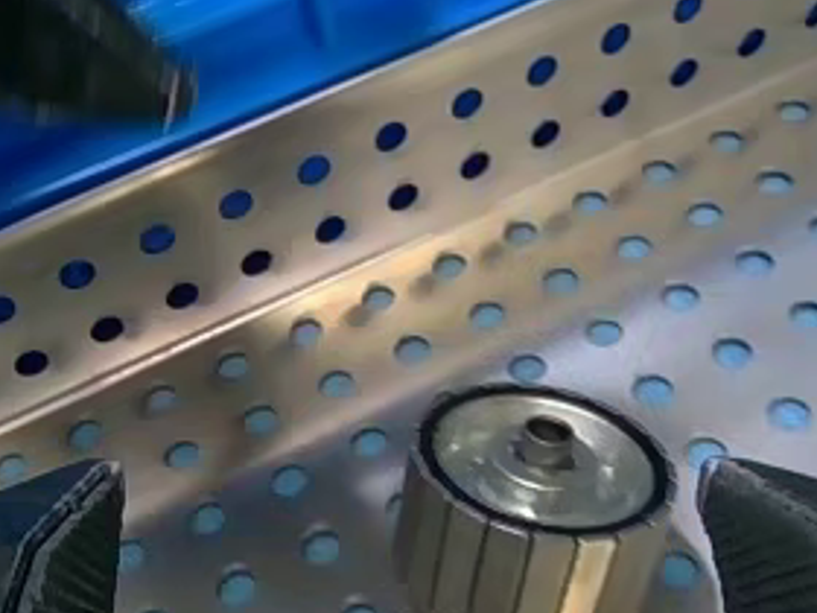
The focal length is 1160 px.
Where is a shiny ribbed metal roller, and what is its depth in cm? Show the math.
Position in the image: (535, 491)
Endpoints: (404, 502), (663, 543)
Size in pixels = √((663 − 404)² + (543 − 502)²) = 262 px
Real size ≈ 3.4 cm
Distance = focal length × real size / size in pixels = 1160 × 3.4 / 262 = 15.1 cm
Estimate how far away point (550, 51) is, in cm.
20.7
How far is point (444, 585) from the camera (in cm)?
15.5
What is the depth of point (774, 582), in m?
0.092
